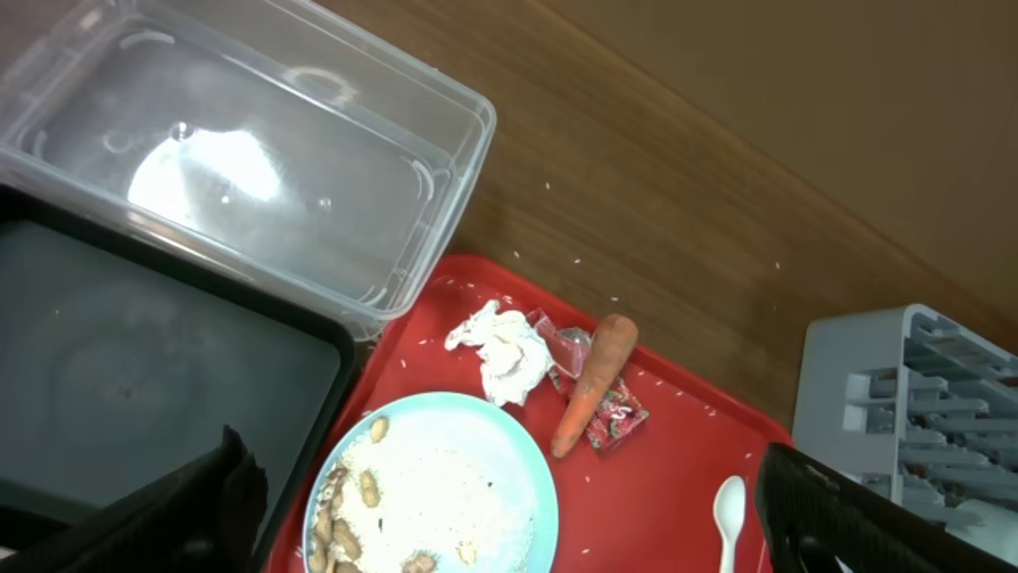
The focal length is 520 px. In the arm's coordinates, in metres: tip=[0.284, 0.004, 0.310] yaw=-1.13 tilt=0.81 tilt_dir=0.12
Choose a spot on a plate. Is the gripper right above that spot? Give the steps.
Plate: at (500, 448)
Going straight down, the gripper lands at: (375, 453)
Error right in the picture ≈ 0.096 m
Error up in the picture ≈ 0.004 m
Picture right, in the arm's axes = (cos(yaw), sin(yaw)) = (cos(-1.13), sin(-1.13)) = (0.427, -0.904)
Picture up, in the arm's axes = (-sin(yaw), cos(yaw)) = (0.904, 0.427)
Move = error right × picture right + error up × picture up = 0.096 × (0.427, -0.904) + 0.004 × (0.904, 0.427) = (0.045, -0.085) m
Target = tip + move = (0.284, 0.004) + (0.045, -0.085) = (0.329, -0.081) m
Length of the move = √(0.045² + (-0.085)²) = 0.096 m
Lined up (within 0.02 m)? 0.096 ≥ 0.02, so no
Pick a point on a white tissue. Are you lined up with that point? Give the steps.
White tissue: at (514, 352)
Going straight down, the gripper lands at: (375, 453)
Error right in the picture ≈ 0.099 m
Error up in the picture ≈ 0.077 m
Picture right, in the arm's axes = (cos(yaw), sin(yaw)) = (cos(-1.13), sin(-1.13)) = (0.427, -0.904)
Picture up, in the arm's axes = (-sin(yaw), cos(yaw)) = (0.904, 0.427)
Move = error right × picture right + error up × picture up = 0.099 × (0.427, -0.904) + 0.077 × (0.904, 0.427) = (0.112, -0.057) m
Target = tip + move = (0.284, 0.004) + (0.112, -0.057) = (0.396, -0.053) m
Length of the move = √(0.112² + (-0.057)²) = 0.126 m
Lined up (within 0.02 m)? 0.126 ≥ 0.02, so no
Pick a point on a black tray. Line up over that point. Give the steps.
Black tray: at (156, 352)
Going straight down, the gripper lands at: (375, 453)
Error right in the picture ≈ -0.155 m
Error up in the picture ≈ 0.067 m
Picture right, in the arm's axes = (cos(yaw), sin(yaw)) = (cos(-1.13), sin(-1.13)) = (0.427, -0.904)
Picture up, in the arm's axes = (-sin(yaw), cos(yaw)) = (0.904, 0.427)
Move = error right × picture right + error up × picture up = -0.155 × (0.427, -0.904) + 0.067 × (0.904, 0.427) = (-0.006, 0.169) m
Target = tip + move = (0.284, 0.004) + (-0.006, 0.169) = (0.278, 0.173) m
Length of the move = √((-0.006)² + 0.169²) = 0.169 m
Lined up already (within 0.02 m)? 0.169 ≥ 0.02, so no
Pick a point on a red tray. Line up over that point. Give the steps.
Red tray: at (638, 492)
Going straight down, the gripper lands at: (375, 453)
Error right in the picture ≈ 0.224 m
Error up in the picture ≈ -0.032 m
Picture right, in the arm's axes = (cos(yaw), sin(yaw)) = (cos(-1.13), sin(-1.13)) = (0.427, -0.904)
Picture up, in the arm's axes = (-sin(yaw), cos(yaw)) = (0.904, 0.427)
Move = error right × picture right + error up × picture up = 0.224 × (0.427, -0.904) + (-0.032) × (0.904, 0.427) = (0.067, -0.216) m
Target = tip + move = (0.284, 0.004) + (0.067, -0.216) = (0.351, -0.212) m
Length of the move = √(0.067² + (-0.216)²) = 0.226 m
Lined up already (within 0.02 m)? 0.226 ≥ 0.02, so no
